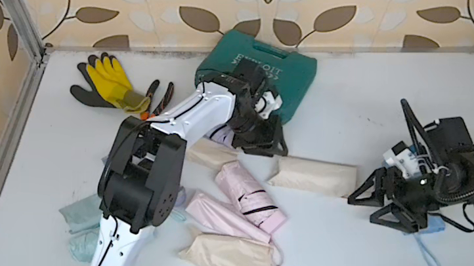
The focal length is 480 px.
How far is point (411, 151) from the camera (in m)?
0.847
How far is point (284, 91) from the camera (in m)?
1.103
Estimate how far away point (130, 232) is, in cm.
63.4
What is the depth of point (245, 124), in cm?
90.2
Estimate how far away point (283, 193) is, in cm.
97.6
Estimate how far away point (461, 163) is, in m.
0.668
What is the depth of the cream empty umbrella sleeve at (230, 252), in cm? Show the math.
Physical size ≈ 15.7 cm
Edge pixels: (189, 243), (272, 261)
Size in pixels = √((272 − 189)² + (261 − 243)²) = 85 px
Depth = focal length × physical size ÷ size in pixels = 480 × 15.7 ÷ 85 = 88.7 cm
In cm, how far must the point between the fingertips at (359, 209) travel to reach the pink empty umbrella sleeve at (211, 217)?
27.1
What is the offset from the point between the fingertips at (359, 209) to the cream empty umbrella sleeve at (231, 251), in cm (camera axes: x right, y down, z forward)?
-22.8, 8.2, 2.2
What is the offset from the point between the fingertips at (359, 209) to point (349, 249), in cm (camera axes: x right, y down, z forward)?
-0.6, 8.6, 5.1
